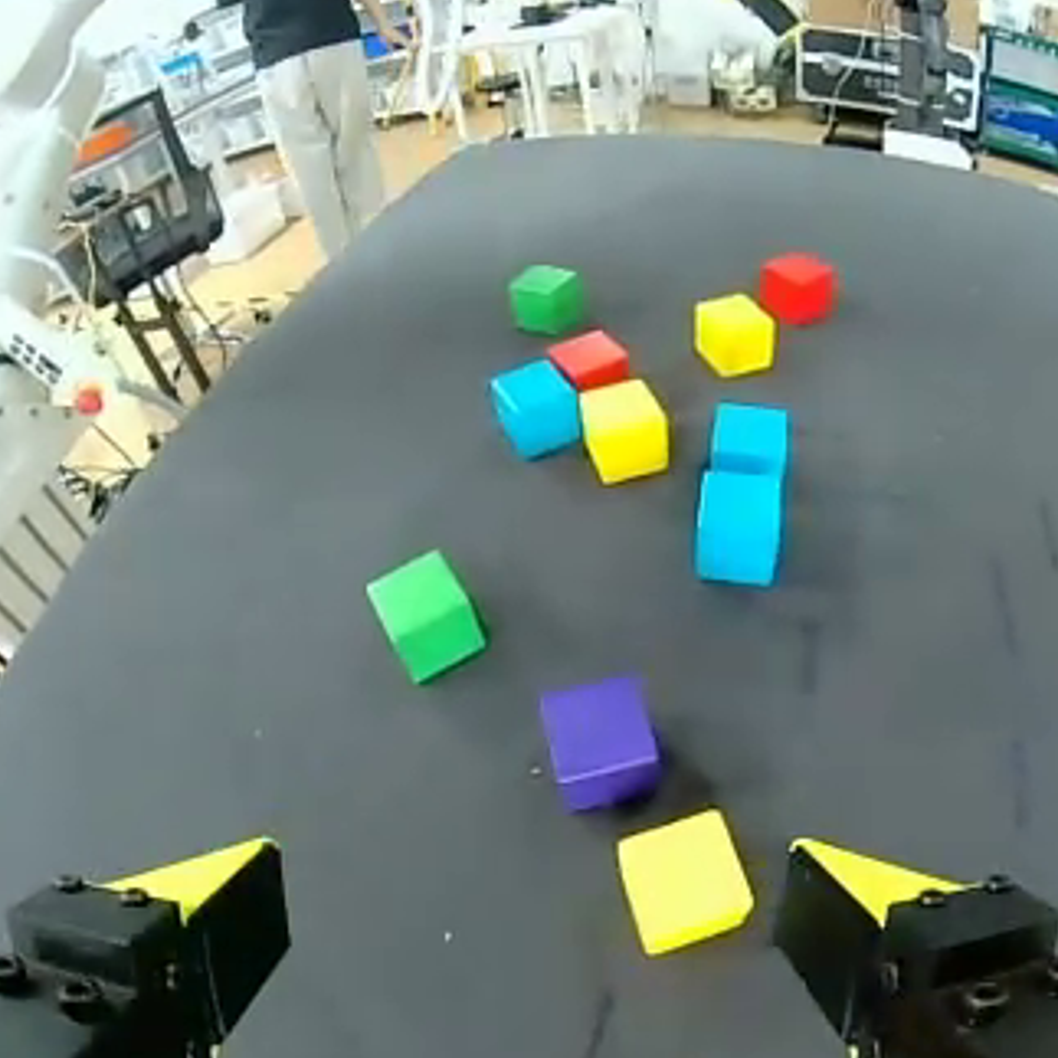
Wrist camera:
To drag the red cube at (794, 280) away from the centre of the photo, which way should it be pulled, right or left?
Right.
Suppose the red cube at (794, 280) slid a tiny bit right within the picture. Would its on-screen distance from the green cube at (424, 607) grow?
Yes.
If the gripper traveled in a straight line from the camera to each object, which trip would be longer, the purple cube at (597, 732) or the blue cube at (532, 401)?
The blue cube.
